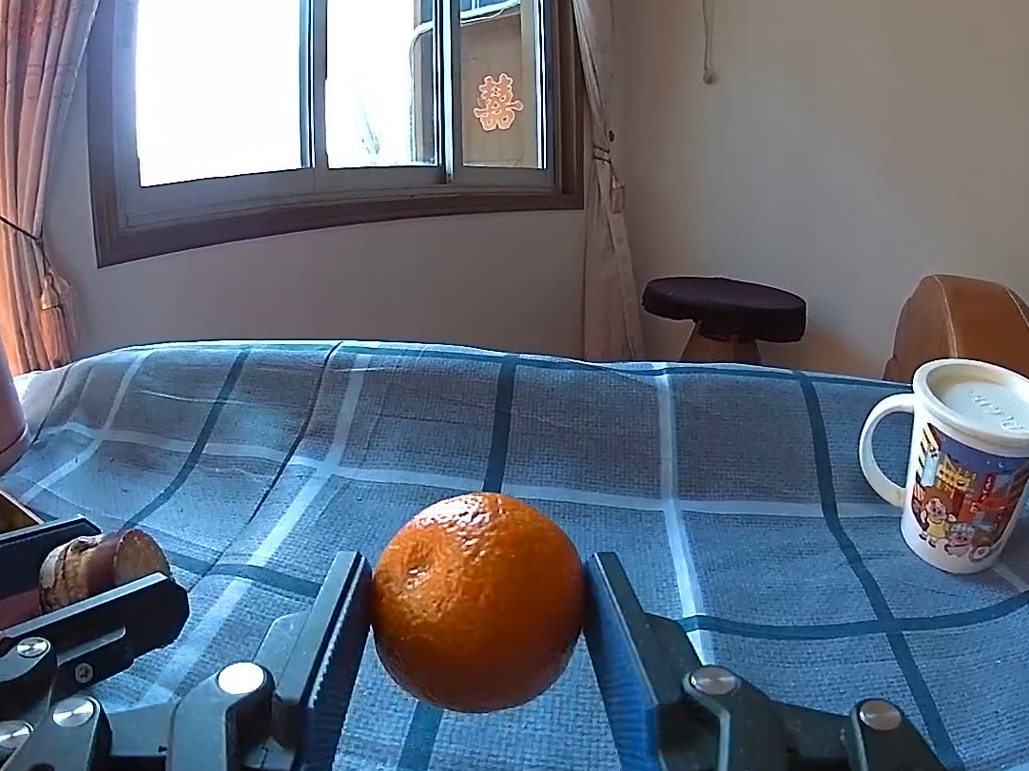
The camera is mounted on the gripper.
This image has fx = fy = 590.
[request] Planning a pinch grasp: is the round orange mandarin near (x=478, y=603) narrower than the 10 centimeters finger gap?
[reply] yes
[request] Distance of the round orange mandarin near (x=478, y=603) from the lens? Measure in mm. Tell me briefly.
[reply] From the viewpoint of this photo, the round orange mandarin near (x=478, y=603) is 100 millimeters away.
